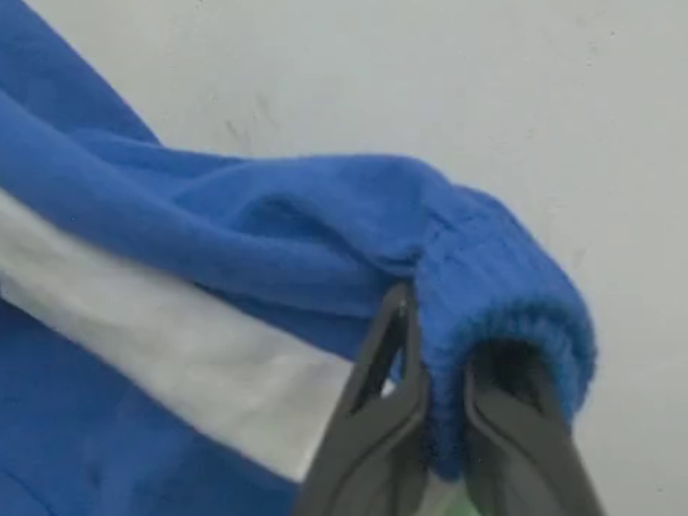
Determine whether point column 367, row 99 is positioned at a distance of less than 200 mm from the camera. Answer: No.
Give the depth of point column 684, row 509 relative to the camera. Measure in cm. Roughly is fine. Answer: 31 cm.
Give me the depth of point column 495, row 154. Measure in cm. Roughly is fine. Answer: 31 cm.
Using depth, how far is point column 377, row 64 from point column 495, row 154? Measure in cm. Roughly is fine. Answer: 7 cm.
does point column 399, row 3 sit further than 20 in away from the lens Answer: No.
